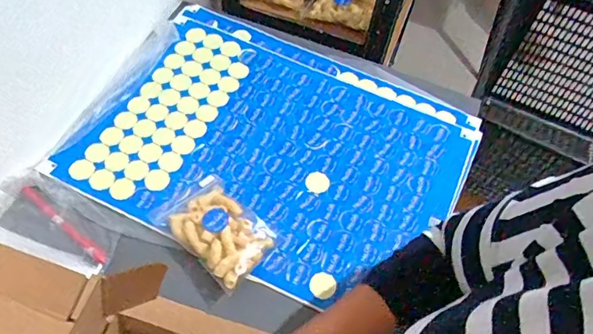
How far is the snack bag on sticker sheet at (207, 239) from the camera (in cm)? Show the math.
Edge pixels: (180, 193), (255, 266)
Real size parallel to the image plane ≈ 12.0 cm
Size in pixels = √((255 − 180)² + (266 − 193)²) = 105 px
Focal length ≈ 490 px
Depth = focal length × real size / size in pixels = 490 × 12.0 / 105 = 56.0 cm
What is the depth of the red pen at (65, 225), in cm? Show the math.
Edge pixels: (25, 187), (106, 262)
Real size parallel to the image plane ≈ 12.6 cm
Size in pixels = √((106 − 25)² + (262 − 187)²) = 110 px
Depth = focal length × real size / size in pixels = 490 × 12.6 / 110 = 56.1 cm
